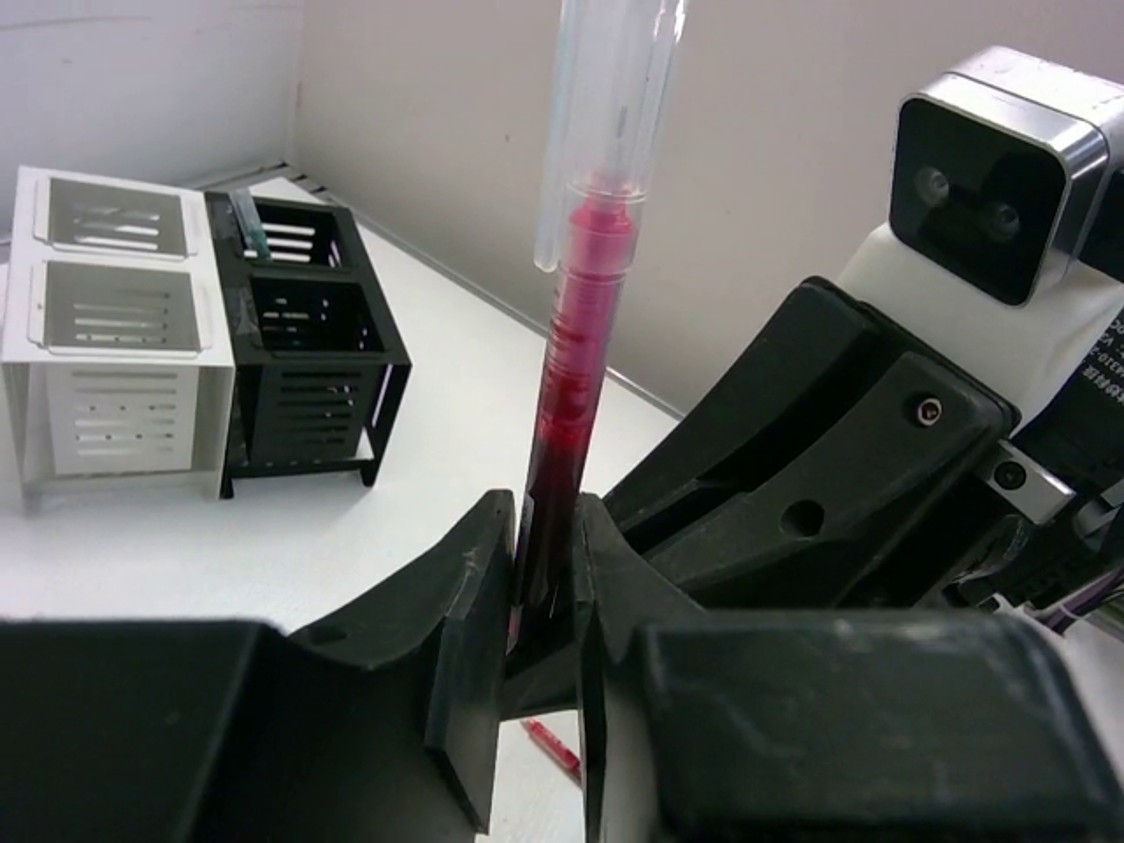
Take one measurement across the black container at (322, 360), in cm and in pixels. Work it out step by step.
Physical size ~ 21.0 cm
Opposite edges: (304, 204), (319, 471)
Size in pixels = sqrt((319 - 304)**2 + (471 - 204)**2) = 267 px
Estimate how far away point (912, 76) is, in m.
0.588
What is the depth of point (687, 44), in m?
0.643
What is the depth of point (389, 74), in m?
0.769
